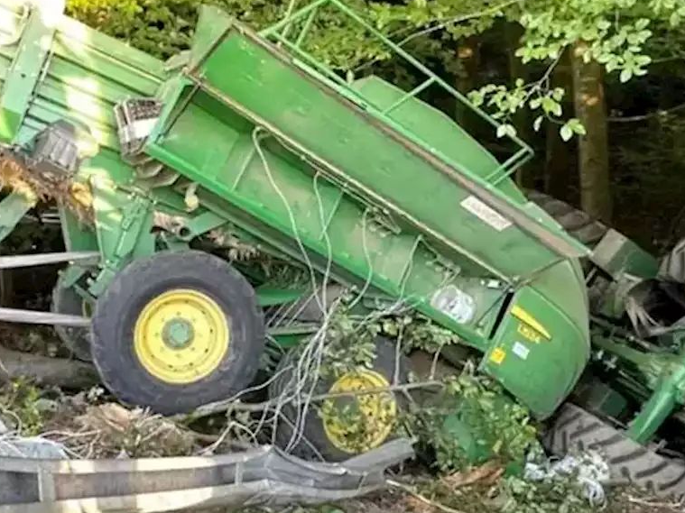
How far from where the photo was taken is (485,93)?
6278mm

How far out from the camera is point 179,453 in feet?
18.1

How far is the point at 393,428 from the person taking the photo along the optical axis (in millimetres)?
6505

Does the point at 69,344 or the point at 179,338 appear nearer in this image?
the point at 179,338

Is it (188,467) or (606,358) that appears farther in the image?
(606,358)

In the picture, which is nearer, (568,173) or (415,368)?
(415,368)

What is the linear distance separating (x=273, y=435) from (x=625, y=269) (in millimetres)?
3223

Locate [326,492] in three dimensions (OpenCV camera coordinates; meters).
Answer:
(-0.08, 1.14, 5.43)

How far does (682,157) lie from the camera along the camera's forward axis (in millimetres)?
12842

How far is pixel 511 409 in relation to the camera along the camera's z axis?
6.60 meters

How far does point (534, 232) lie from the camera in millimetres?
6378

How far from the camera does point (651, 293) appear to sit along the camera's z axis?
8126 millimetres

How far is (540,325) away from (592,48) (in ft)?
5.73

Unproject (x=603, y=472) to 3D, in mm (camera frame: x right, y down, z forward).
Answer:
(1481, 1230, 6380)

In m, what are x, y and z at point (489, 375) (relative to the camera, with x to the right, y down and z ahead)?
(0.87, 0.71, 6.65)

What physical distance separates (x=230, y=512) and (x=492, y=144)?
8.17 meters

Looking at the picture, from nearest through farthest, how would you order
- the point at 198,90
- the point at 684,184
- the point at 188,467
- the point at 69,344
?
the point at 188,467
the point at 198,90
the point at 69,344
the point at 684,184

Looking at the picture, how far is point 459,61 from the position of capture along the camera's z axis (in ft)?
38.5

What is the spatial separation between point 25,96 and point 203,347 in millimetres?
1625

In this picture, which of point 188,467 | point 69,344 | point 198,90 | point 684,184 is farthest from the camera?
point 684,184

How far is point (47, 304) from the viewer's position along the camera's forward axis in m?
8.56

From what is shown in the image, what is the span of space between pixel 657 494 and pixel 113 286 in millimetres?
3396

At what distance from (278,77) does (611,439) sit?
120 inches
